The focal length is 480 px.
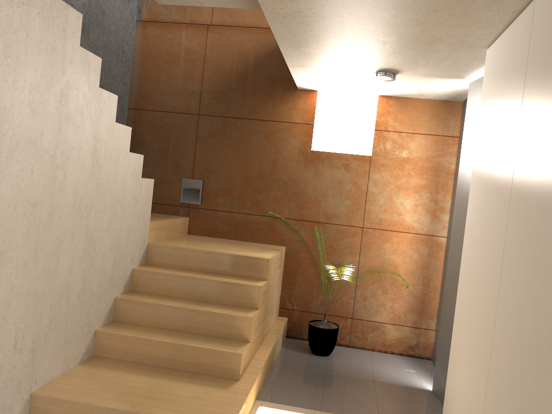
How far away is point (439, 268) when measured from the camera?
465 cm

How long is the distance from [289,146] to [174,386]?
2.66m

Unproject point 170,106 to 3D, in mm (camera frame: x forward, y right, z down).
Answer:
(5029, -1114, -1058)

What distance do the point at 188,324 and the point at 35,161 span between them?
5.21 ft

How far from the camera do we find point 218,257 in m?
3.94

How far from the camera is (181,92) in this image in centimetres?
501

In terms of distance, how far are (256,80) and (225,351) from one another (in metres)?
2.84

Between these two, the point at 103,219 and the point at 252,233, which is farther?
the point at 252,233

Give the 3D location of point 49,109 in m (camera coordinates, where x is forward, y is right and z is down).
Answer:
(2.55, -1.21, -0.52)

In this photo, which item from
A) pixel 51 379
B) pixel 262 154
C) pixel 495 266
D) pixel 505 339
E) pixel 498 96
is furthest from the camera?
pixel 262 154

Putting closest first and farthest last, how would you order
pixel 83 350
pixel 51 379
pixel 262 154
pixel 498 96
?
pixel 498 96
pixel 51 379
pixel 83 350
pixel 262 154

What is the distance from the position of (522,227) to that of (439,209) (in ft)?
8.54

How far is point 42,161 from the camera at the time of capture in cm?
255

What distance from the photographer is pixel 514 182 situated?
7.38 feet

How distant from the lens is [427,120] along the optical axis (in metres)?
4.64

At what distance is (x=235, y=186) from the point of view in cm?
494

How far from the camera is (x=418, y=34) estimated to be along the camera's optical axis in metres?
2.93

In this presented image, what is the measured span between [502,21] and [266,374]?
9.44 feet

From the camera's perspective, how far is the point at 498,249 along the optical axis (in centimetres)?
237

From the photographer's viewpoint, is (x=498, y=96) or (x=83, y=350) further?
(x=83, y=350)

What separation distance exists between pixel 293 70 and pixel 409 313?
2.57m

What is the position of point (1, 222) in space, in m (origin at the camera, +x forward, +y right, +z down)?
(2.29, -1.32, 0.08)

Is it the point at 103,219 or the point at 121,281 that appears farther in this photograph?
the point at 121,281
